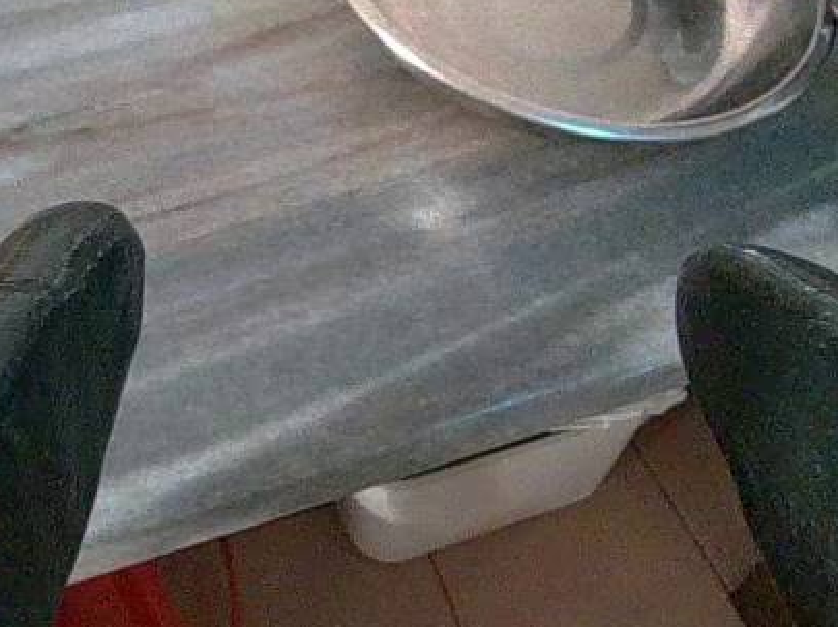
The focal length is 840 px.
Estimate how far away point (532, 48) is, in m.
0.250
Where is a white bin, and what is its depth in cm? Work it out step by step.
Position in the image: (402, 520)
Edges: (350, 535), (625, 446)
Span in pixels = sqrt((625 - 350)^2 + (535 - 446)^2) = 289 px
Real span: about 27.4 cm
Distance = focal length * real span / span in pixels = 840 * 27.4 / 289 = 79.6 cm
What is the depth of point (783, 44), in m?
0.234
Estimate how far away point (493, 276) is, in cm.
19.0
